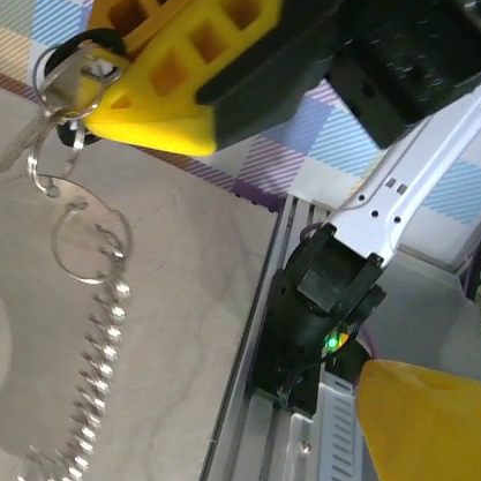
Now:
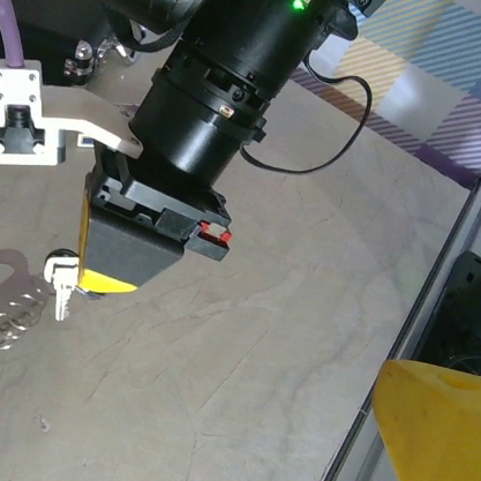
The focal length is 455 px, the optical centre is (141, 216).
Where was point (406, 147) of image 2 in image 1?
[222, 184]
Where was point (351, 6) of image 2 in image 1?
moved
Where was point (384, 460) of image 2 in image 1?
[236, 480]
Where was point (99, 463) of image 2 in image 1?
out of view
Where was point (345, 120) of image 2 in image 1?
[168, 169]
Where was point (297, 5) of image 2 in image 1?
moved
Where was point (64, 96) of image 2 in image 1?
moved
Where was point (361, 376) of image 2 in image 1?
[208, 408]
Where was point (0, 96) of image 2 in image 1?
moved
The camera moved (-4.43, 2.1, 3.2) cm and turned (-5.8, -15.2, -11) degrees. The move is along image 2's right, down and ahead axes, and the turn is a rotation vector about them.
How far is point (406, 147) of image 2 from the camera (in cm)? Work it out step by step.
In image 1: (222, 184)
Lens distortion: small
With the camera's turn undone = (222, 184) rotated by (5.8, 15.2, 11) degrees = (367, 162)
Disparity in x = 367 - 406 = -39 px
Pixels from centre = 367 - 141 = 226 px
Depth = (focal length * move right - pixels from centre * move ahead) / disparity = (455 * (-4.43) - 226 * 3.2) / (-39) = (-2015.65 - 723.2) / (-39) = -2738.85 / (-39) = 70.2 cm
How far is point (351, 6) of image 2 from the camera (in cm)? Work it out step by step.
In image 1: it moved, so can't triangulate
Estimated depth ≈ 18.5 cm
